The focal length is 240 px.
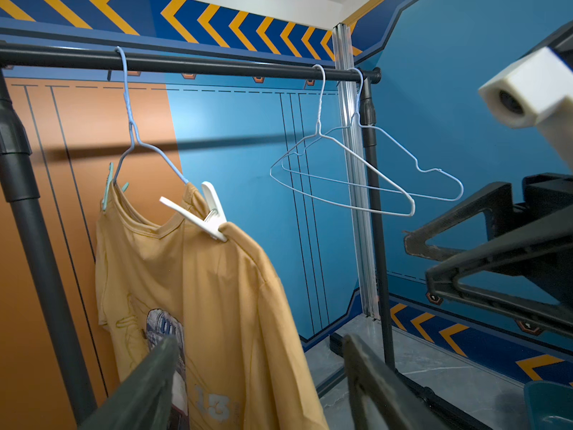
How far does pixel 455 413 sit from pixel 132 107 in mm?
869

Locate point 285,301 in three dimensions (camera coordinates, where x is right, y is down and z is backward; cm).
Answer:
(-0.2, 5.9, -17.6)

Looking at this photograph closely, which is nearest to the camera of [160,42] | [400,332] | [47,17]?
[47,17]

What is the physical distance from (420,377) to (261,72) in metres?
0.751

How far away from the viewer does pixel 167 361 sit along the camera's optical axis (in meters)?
0.076

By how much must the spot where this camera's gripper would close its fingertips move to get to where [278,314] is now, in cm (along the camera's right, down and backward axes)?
(0.3, 1.7, -7.6)

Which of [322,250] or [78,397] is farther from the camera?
[322,250]

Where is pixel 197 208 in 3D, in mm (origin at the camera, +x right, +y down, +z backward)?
(-87, -6, -223)

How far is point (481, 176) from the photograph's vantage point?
636mm

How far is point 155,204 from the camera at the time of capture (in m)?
0.502

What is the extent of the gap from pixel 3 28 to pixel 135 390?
61.4 cm

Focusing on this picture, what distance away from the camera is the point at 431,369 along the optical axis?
0.672 m

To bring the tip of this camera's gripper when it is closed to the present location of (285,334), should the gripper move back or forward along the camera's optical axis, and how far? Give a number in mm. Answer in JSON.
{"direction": "forward", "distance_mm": 76}

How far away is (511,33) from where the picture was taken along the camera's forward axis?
54.8 cm

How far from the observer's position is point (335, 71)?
461mm

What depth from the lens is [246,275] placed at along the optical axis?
19.1 centimetres

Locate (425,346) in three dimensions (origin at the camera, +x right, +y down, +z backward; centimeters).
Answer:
(39.6, 35.6, -75.1)

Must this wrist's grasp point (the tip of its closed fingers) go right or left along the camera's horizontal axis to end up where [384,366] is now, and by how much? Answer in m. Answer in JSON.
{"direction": "right", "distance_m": 0.041}

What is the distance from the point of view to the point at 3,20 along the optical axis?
345mm

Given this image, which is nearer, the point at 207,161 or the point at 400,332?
the point at 207,161

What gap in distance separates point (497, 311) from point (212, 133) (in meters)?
0.578

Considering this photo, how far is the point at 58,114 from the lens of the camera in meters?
0.394

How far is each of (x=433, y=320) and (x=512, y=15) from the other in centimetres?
74.5

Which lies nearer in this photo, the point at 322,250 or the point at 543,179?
the point at 543,179

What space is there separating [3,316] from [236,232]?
1.607 ft

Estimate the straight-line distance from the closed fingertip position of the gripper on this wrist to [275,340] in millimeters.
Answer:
86

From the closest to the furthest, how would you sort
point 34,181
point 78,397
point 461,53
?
point 34,181 < point 78,397 < point 461,53
